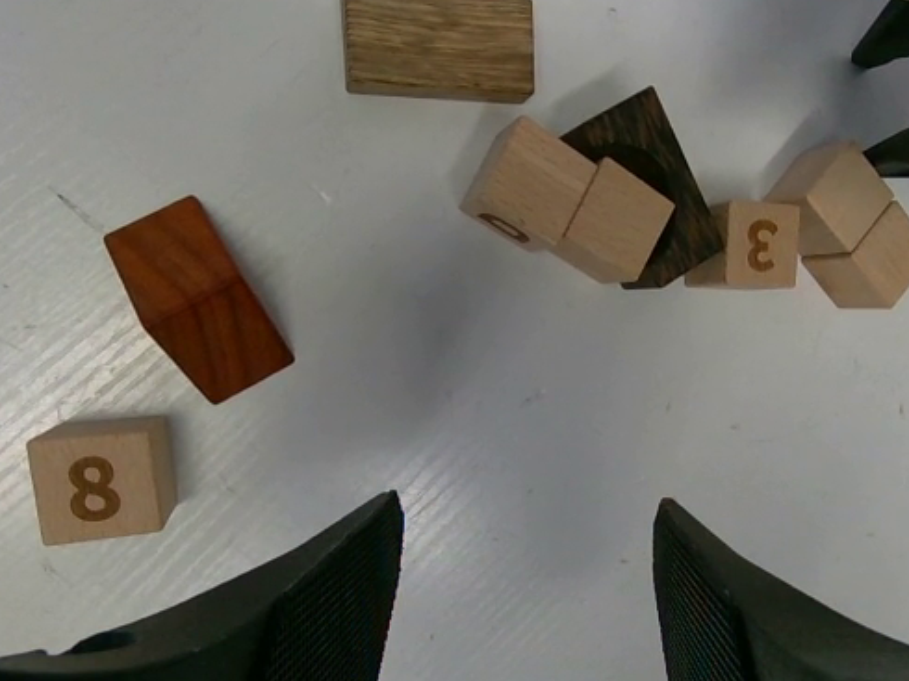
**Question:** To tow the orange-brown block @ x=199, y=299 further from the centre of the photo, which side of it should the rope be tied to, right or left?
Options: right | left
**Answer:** left

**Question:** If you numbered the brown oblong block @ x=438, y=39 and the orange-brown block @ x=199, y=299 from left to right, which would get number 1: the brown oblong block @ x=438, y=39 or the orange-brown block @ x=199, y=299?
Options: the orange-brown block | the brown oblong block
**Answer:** the orange-brown block

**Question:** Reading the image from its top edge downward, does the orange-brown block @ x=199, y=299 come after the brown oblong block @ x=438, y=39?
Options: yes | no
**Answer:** yes

